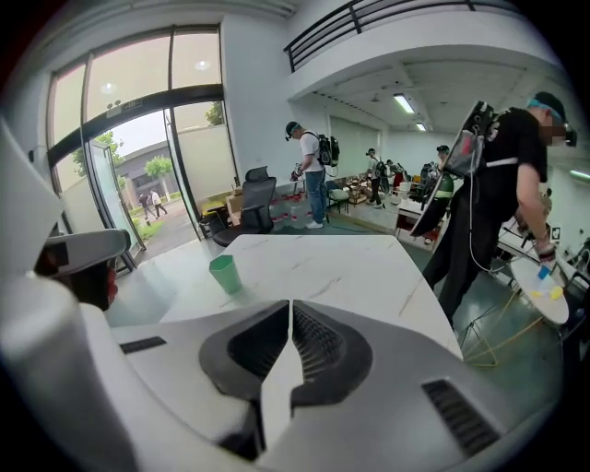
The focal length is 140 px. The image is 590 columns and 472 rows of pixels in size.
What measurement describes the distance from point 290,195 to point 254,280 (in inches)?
83.73

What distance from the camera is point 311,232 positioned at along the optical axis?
2222mm

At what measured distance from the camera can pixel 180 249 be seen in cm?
214.3

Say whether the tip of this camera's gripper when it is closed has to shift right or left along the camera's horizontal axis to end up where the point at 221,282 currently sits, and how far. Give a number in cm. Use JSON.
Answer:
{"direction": "left", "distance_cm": 17.5}

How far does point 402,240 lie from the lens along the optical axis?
193.5 centimetres

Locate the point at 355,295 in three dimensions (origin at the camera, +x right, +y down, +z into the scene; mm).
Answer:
(148, 154, 300)

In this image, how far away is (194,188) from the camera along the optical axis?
82.09 inches

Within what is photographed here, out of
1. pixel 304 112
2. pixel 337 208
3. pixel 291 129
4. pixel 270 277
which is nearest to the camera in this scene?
pixel 270 277

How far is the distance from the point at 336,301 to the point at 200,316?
0.337 m

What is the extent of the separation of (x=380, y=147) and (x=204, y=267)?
6471 mm

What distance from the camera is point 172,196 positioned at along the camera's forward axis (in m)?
2.055

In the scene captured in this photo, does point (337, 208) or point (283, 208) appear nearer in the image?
point (283, 208)

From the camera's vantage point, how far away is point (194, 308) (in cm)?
30.0

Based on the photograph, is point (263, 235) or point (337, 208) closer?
point (263, 235)

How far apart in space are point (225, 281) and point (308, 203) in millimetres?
2069

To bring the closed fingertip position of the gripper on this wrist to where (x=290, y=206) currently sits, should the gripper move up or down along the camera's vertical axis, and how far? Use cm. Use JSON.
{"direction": "up", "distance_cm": 45.3}

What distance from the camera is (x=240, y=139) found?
6.602ft

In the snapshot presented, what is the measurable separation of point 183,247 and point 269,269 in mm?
2682

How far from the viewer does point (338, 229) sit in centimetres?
229.1

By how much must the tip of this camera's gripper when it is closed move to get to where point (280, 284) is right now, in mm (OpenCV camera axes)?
(-29, 91, 256)

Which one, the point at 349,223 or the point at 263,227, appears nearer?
the point at 263,227

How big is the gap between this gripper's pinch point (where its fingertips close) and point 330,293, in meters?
0.252

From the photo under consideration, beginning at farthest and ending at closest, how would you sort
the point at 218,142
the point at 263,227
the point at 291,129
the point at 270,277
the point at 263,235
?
1. the point at 218,142
2. the point at 291,129
3. the point at 263,227
4. the point at 263,235
5. the point at 270,277

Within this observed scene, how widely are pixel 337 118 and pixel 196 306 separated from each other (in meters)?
4.575

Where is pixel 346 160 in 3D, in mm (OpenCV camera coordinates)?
(1545, -2097, 3706)

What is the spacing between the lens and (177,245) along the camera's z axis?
2.276 metres

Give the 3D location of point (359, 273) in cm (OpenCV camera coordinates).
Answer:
(18.6, 11.8, 36.1)
